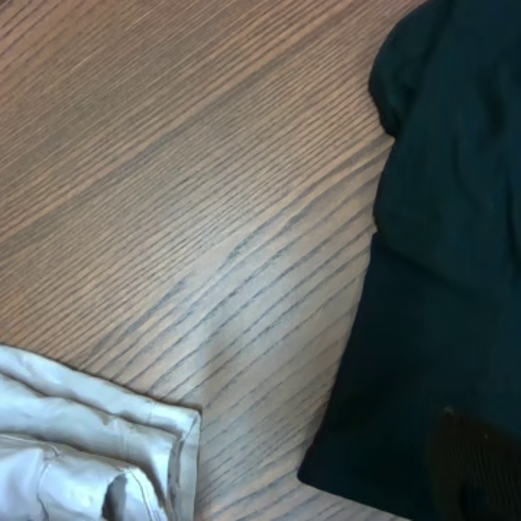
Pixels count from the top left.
The along-axis distance from the fingertips to the black T-shirt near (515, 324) works out to 151mm.
Horizontally, the black T-shirt is offset from the gripper to the right.
